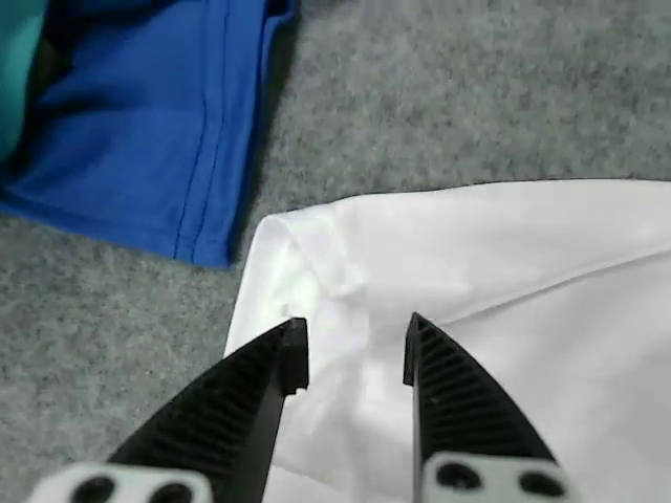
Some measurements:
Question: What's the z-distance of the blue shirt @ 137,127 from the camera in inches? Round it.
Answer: About 6 in from the camera.

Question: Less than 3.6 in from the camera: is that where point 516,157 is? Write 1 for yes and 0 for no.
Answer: 0

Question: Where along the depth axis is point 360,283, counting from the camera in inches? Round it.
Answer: Its depth is about 6 in.

